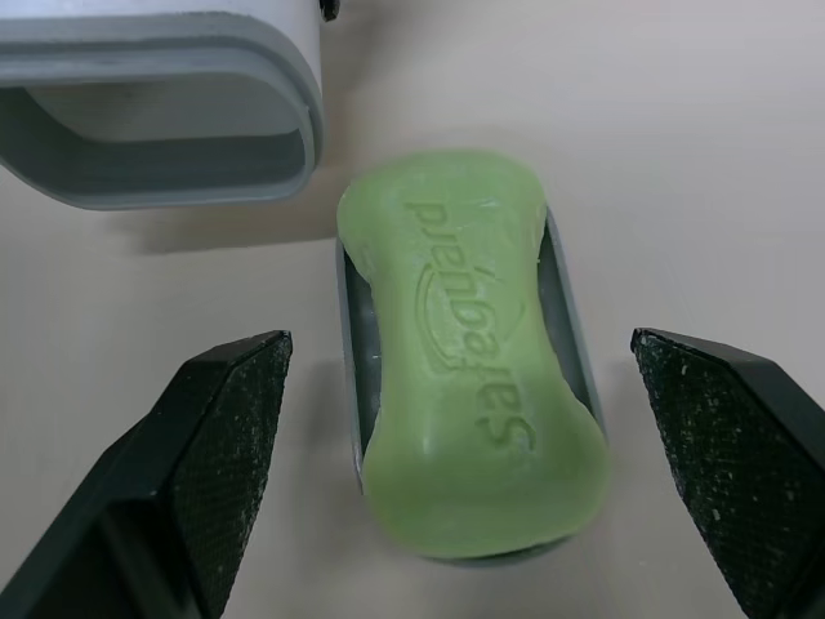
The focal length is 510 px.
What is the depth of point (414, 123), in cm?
16.1
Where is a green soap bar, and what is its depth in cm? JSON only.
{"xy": [485, 458], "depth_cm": 9.3}
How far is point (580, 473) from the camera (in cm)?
9.4
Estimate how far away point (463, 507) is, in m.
0.092
